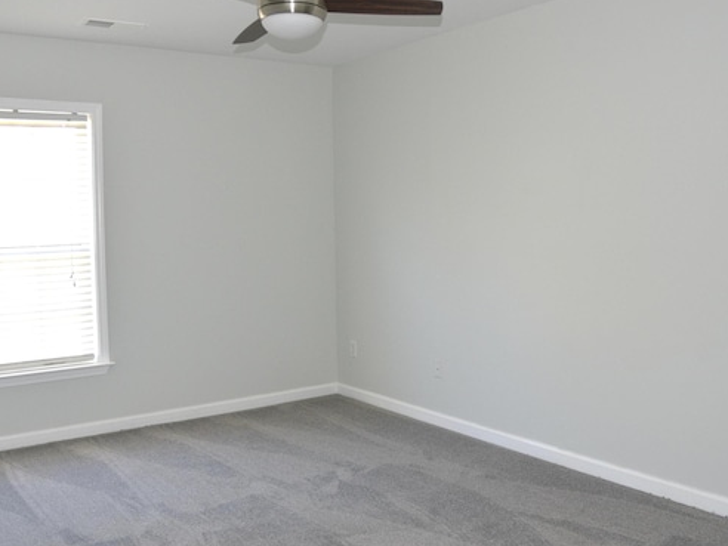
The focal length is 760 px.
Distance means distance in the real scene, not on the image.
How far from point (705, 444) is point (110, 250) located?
373 cm

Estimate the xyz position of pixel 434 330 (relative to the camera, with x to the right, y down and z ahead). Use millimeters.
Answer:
(477, 391, 5185)

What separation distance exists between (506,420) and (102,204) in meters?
2.94

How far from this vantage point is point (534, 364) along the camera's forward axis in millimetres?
4473

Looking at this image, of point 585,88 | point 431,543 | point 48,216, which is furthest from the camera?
point 48,216

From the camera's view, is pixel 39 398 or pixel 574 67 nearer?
pixel 574 67

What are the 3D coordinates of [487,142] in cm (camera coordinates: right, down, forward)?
(76, -80, 468)

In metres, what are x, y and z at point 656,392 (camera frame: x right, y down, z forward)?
(1.46, 0.60, 3.84)

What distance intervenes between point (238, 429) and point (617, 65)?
10.7 ft

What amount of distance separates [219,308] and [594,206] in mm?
2774

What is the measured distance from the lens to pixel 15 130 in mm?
4700

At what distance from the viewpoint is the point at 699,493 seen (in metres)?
3.68

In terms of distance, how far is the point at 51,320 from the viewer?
4890 mm

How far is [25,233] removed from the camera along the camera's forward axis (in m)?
4.77

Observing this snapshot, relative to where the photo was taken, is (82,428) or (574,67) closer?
(574,67)

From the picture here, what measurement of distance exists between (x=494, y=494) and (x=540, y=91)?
2228mm

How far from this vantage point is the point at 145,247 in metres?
5.19

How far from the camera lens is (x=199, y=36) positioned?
4.78 meters

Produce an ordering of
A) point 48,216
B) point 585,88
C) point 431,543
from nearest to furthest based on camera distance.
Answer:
point 431,543 < point 585,88 < point 48,216

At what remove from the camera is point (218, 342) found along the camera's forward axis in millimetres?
5534

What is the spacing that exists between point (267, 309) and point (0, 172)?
2.07m

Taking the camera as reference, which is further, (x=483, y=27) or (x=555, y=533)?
(x=483, y=27)

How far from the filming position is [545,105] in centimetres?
430
